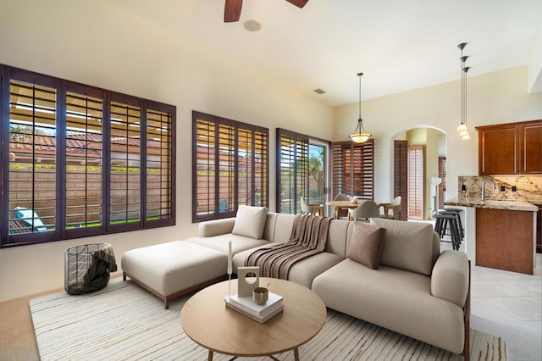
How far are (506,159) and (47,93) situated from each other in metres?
6.84

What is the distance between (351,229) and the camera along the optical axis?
2805 mm

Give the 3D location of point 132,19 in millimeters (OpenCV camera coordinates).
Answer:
(-1768, -2049, 3256)

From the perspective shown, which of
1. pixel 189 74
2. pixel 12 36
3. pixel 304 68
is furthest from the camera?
pixel 304 68

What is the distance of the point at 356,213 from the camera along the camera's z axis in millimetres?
4191

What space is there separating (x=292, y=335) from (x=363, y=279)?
1.00 m

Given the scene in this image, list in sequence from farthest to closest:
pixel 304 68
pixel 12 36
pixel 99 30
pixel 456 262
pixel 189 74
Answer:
pixel 304 68 > pixel 189 74 > pixel 99 30 > pixel 12 36 > pixel 456 262

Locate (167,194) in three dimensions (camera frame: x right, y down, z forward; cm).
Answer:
(-147, 20, 362)

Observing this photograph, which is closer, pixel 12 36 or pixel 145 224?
pixel 12 36

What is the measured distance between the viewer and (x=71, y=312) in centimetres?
228

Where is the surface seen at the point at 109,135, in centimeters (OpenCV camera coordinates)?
(-194, -54, 306)

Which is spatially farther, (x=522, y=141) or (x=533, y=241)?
(x=522, y=141)

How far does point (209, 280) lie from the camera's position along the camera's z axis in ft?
8.71

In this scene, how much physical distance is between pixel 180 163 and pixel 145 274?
5.61 feet

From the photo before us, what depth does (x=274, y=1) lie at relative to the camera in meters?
2.87

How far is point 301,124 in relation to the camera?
238 inches

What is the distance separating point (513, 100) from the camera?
4.65 meters

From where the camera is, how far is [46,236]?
264 cm

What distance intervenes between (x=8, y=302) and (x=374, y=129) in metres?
6.90

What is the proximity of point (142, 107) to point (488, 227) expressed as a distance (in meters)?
5.05

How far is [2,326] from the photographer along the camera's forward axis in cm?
210

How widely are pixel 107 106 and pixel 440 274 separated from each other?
374 centimetres

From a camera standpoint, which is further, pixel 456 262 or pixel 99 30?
pixel 99 30
